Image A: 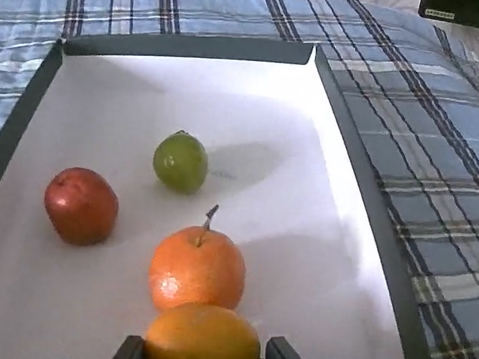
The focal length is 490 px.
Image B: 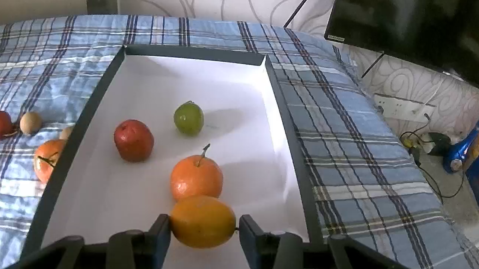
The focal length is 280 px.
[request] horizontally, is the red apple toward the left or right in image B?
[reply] Left
